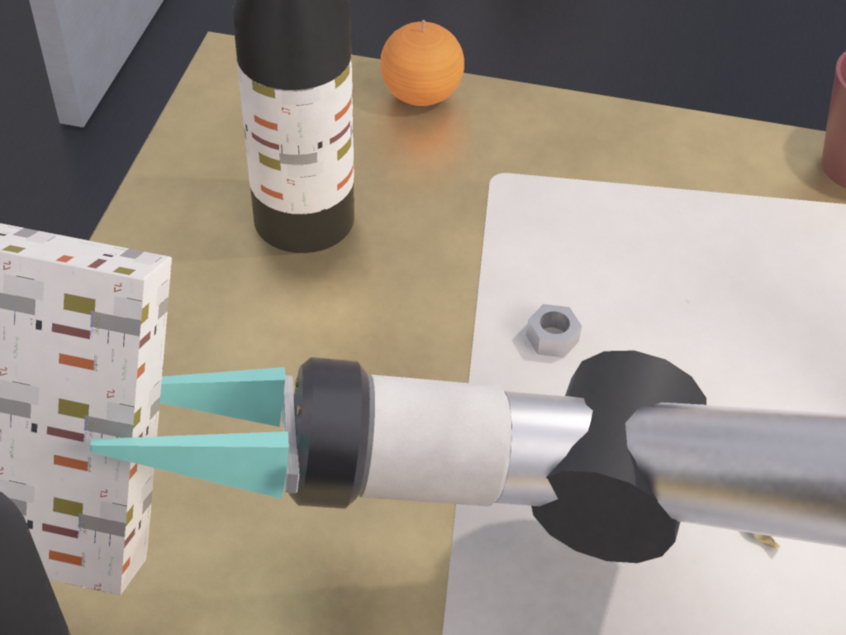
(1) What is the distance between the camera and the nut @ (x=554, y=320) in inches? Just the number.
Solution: 34
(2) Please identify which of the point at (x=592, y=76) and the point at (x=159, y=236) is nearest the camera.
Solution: point at (x=159, y=236)
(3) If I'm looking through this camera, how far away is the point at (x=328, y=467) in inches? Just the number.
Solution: 25
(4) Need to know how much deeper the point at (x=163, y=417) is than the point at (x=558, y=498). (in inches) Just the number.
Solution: 6
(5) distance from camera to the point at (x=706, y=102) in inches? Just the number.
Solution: 86
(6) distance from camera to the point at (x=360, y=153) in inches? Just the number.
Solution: 39
